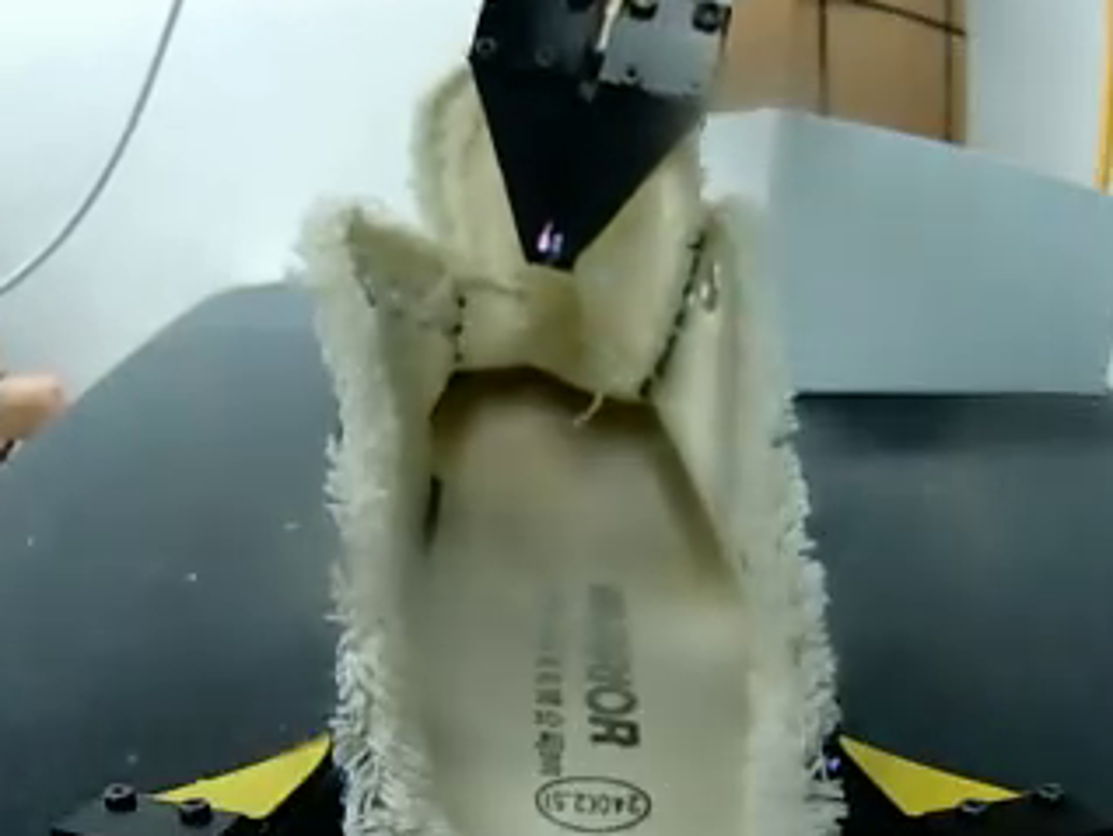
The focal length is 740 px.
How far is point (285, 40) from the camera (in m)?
1.188
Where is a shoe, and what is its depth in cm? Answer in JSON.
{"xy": [582, 722], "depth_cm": 12.0}
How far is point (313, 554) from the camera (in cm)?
21.0
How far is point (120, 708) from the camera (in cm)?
14.2
